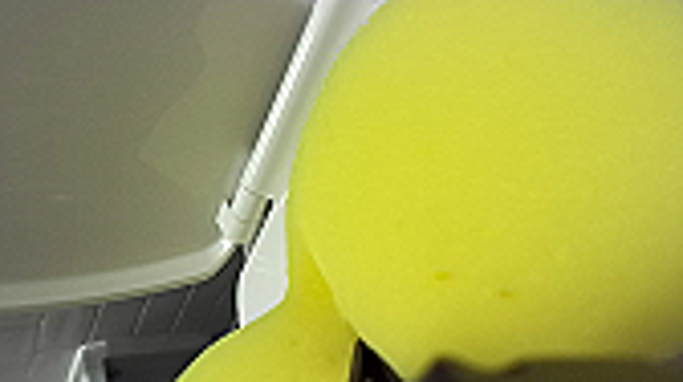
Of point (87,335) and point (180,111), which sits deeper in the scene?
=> point (87,335)
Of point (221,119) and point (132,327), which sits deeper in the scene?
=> point (132,327)
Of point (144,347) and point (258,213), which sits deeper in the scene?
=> point (144,347)
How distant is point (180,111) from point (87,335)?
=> 74.4 cm
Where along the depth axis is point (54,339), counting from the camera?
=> 69.4 cm
